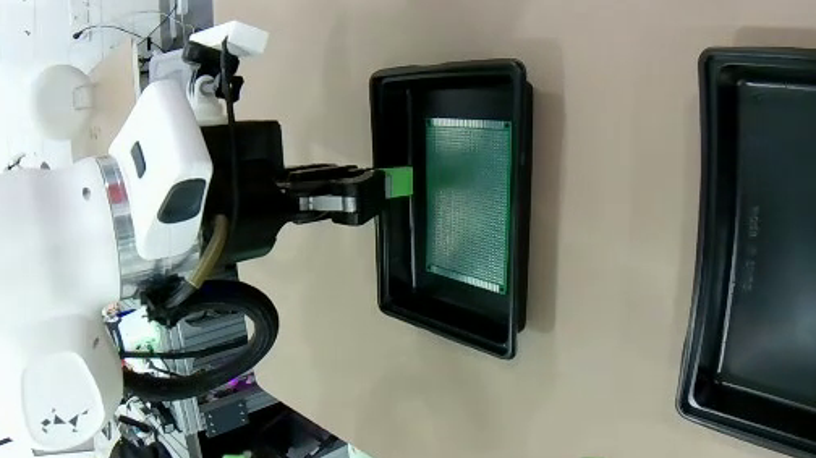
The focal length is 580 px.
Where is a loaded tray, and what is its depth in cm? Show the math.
Location: (447, 321)
Edge pixels: (450, 62), (450, 339)
Size in the image = 339 - 62 = 277 px
Real size: about 19.2 cm
Depth = focal length * real size / size in the image = 580 * 19.2 / 277 = 40.2 cm
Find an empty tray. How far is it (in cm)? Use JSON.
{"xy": [810, 261], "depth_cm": 23.9}
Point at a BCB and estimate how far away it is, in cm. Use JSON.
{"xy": [467, 203], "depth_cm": 40.9}
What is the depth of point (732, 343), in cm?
28.0
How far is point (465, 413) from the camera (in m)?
0.468
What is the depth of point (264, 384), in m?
0.766
